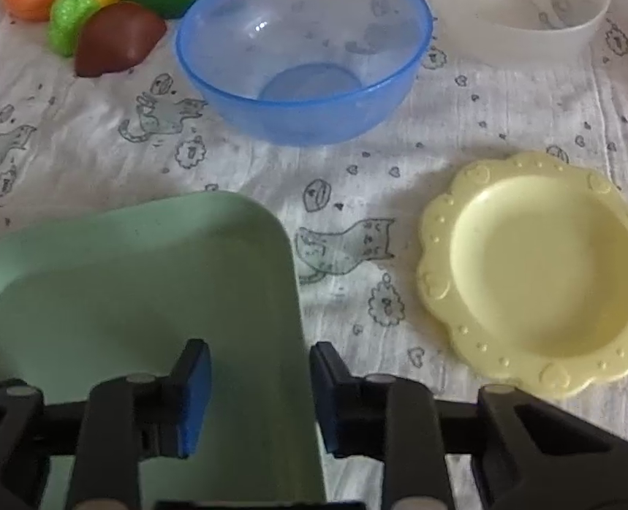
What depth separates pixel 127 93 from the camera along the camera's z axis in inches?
10.05

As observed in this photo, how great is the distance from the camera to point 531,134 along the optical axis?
0.219 metres

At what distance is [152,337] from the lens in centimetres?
16.7

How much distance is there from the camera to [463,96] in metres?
0.231

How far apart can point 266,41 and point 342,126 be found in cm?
7.2

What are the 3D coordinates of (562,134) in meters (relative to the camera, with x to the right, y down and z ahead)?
(0.110, -0.051, 0.218)

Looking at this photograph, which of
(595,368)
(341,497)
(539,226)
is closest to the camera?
(341,497)

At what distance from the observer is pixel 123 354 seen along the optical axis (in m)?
0.165

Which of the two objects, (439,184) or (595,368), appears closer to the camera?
(595,368)

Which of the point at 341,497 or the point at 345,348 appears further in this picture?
the point at 345,348

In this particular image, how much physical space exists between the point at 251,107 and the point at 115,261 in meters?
0.073

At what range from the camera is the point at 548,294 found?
18.3 cm

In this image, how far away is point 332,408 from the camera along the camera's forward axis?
10.5 centimetres

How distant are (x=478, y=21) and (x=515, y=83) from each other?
38 mm

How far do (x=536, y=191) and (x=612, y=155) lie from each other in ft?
0.157

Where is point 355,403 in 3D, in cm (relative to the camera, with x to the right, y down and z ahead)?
(0.8, 2.9, 10.4)

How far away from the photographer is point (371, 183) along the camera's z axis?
212 mm

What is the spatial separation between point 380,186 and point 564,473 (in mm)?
158

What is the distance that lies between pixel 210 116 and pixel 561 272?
16.4 cm

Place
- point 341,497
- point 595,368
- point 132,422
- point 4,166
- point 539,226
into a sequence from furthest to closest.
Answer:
1. point 4,166
2. point 539,226
3. point 595,368
4. point 341,497
5. point 132,422

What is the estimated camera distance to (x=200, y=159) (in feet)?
0.745

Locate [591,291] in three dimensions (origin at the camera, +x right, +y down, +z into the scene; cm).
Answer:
(10.2, 1.4, 18.1)

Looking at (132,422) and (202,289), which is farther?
(202,289)
